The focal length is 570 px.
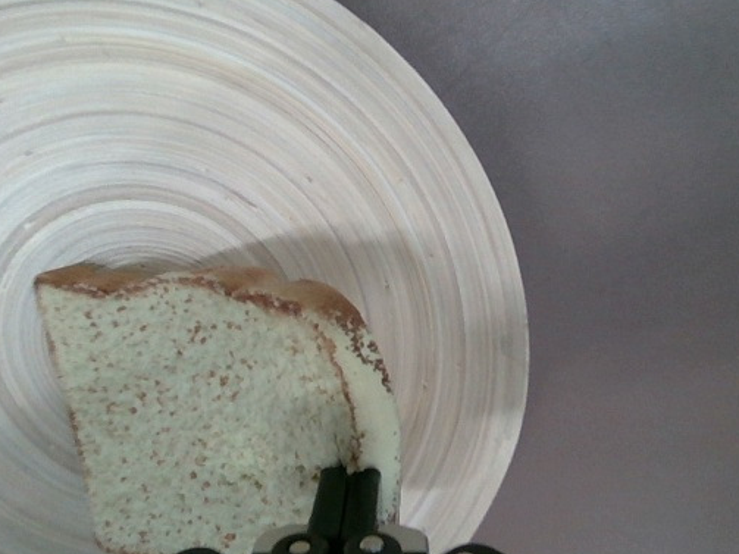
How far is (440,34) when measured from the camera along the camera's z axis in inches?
8.78

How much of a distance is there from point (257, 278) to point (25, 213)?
0.10 metres

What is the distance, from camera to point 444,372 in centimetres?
21.9

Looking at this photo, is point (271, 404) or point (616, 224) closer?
point (271, 404)

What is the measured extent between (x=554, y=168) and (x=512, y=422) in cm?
10.5

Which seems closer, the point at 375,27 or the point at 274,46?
the point at 274,46

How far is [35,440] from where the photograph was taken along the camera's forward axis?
0.23 metres

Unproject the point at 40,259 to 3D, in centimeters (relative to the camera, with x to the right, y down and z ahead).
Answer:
(-12.5, -0.7, 21.9)

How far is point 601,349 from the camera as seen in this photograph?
9.95 inches

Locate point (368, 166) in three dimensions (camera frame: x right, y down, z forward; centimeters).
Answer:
(0.0, -3.9, 20.4)

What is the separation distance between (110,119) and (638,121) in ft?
0.67

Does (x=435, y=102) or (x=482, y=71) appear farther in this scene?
(x=482, y=71)

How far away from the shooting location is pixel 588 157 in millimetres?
235

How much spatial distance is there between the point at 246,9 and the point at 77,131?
0.08 meters

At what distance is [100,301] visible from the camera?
180 mm

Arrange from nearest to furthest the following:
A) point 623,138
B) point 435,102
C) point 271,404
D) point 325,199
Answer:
point 271,404 → point 435,102 → point 325,199 → point 623,138

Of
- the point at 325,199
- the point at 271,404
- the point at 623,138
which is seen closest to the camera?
the point at 271,404

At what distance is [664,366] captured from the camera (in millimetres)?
256

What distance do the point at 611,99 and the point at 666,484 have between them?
0.18 metres

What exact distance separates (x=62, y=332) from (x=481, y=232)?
145 mm

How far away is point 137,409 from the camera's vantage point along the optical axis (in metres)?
0.18

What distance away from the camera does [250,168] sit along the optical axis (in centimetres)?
21.1

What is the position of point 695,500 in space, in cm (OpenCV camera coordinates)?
(16.1, 11.0, 27.1)
